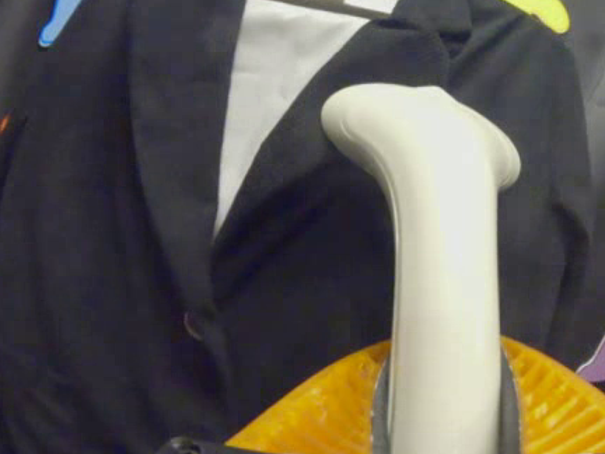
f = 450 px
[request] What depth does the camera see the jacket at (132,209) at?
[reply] 249mm.
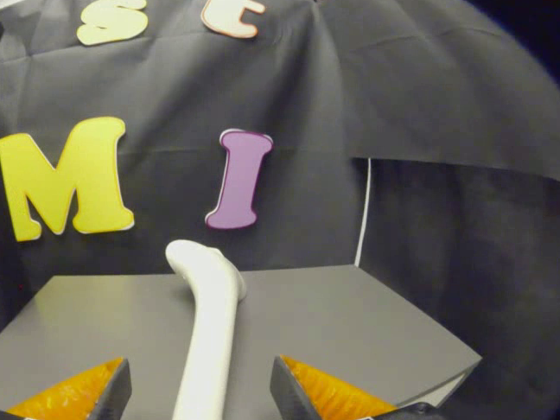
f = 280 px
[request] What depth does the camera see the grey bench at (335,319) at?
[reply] 303mm.
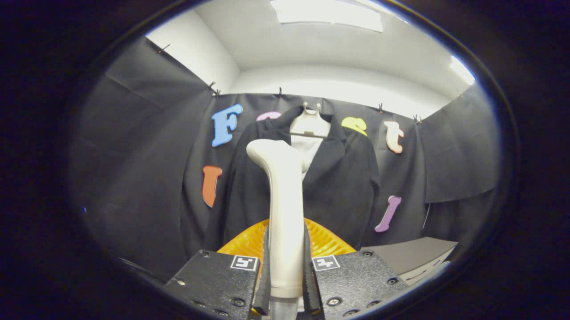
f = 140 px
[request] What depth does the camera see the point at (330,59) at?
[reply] 1281mm.
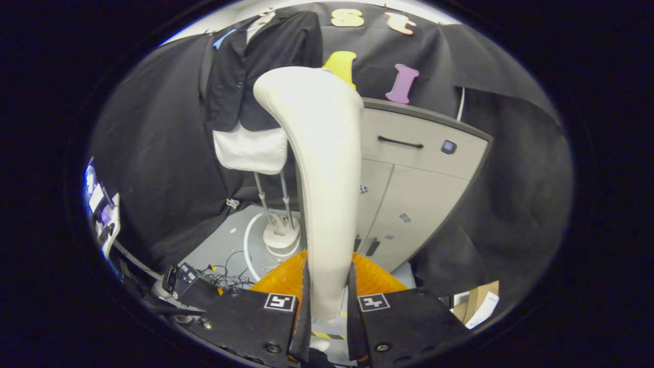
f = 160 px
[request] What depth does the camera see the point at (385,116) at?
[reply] 322mm.
